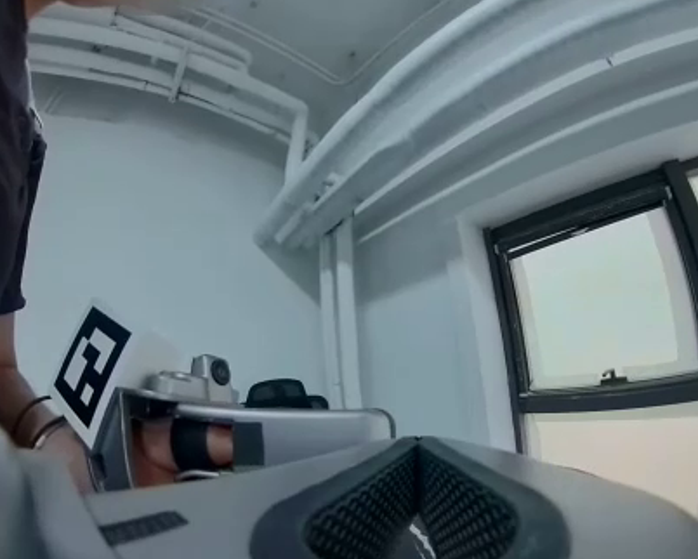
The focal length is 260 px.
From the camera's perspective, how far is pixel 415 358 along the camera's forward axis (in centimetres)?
119.0

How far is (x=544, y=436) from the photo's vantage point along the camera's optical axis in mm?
859

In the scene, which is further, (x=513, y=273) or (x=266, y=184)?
(x=266, y=184)

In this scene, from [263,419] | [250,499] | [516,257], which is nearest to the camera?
[250,499]

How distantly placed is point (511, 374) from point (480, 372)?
265 mm

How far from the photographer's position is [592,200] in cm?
79.9

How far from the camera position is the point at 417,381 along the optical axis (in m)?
1.157

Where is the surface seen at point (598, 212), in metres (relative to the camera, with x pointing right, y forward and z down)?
(1.009, 0.774, -0.319)

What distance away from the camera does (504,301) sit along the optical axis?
1092 millimetres

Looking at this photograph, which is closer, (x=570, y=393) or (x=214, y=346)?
(x=570, y=393)

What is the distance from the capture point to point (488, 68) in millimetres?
646

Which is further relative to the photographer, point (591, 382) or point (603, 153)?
point (591, 382)

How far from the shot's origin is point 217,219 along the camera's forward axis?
160.1cm

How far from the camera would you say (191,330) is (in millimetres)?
1355

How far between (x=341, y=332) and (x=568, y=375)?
1121 millimetres

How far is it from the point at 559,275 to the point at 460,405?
0.752 meters

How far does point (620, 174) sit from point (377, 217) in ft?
4.123

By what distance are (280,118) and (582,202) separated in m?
1.828

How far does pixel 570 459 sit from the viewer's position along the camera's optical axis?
734 mm

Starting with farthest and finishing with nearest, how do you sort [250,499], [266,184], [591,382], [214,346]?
[266,184], [214,346], [591,382], [250,499]

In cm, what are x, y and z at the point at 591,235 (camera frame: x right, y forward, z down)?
(103.2, 83.4, -22.9)

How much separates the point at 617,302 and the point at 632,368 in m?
0.293

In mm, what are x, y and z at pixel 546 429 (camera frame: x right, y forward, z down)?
(871, 860, 696)
